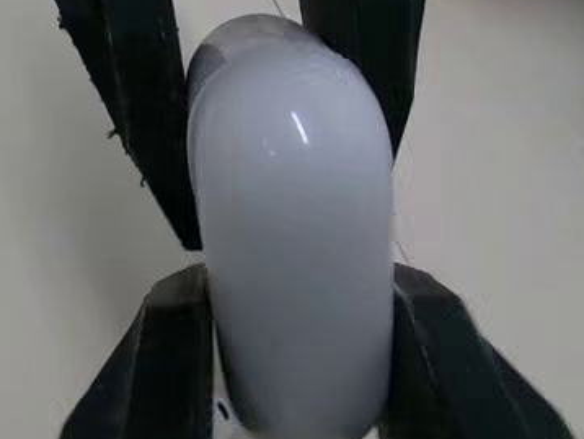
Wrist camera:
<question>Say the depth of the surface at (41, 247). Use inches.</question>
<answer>8.4 in</answer>
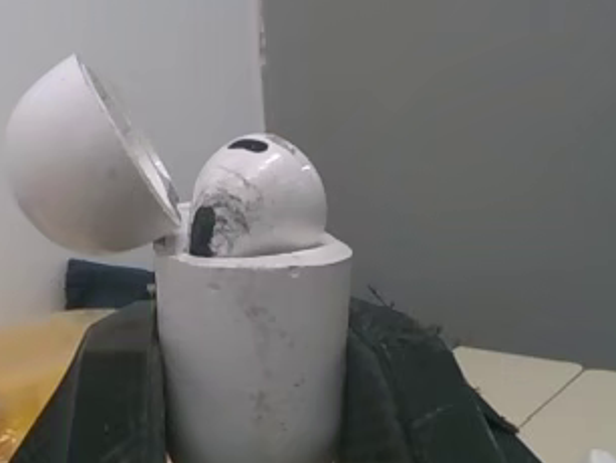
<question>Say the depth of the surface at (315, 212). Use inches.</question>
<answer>3.2 in</answer>
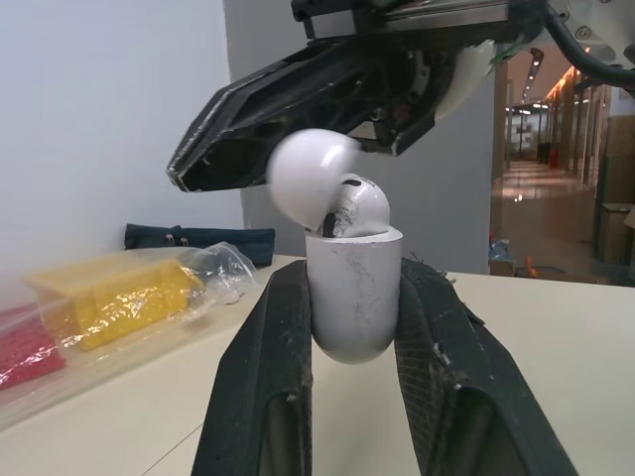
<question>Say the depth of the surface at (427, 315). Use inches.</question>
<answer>2.7 in</answer>
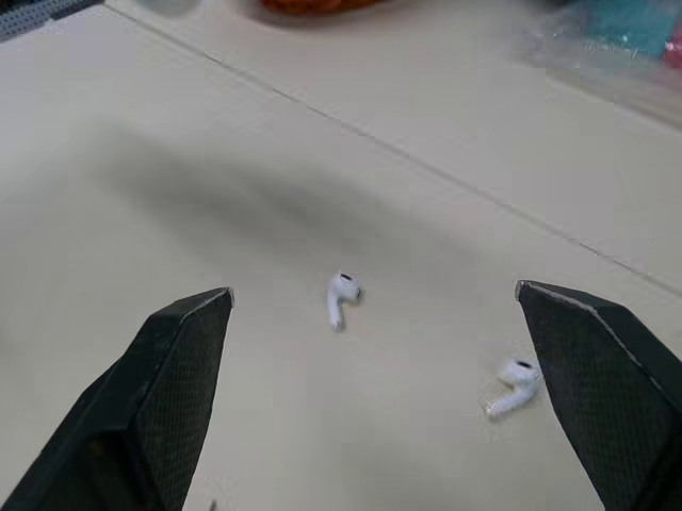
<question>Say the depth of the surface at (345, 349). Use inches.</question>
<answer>8.4 in</answer>
